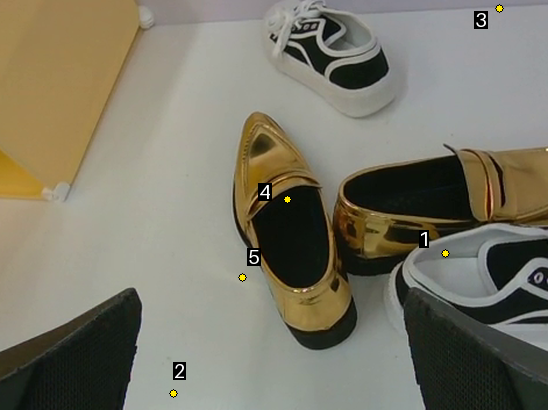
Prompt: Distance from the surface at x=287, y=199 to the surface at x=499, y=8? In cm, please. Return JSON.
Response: {"result_cm": 43.6}

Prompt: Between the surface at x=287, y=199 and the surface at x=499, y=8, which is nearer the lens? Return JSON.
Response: {"result": "surface at x=287, y=199"}

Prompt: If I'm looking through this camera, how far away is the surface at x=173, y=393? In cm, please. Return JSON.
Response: {"result_cm": 43.4}

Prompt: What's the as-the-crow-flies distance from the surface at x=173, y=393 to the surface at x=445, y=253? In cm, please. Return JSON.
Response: {"result_cm": 28.9}

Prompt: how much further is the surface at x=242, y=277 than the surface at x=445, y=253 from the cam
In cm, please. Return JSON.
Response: {"result_cm": 8.8}

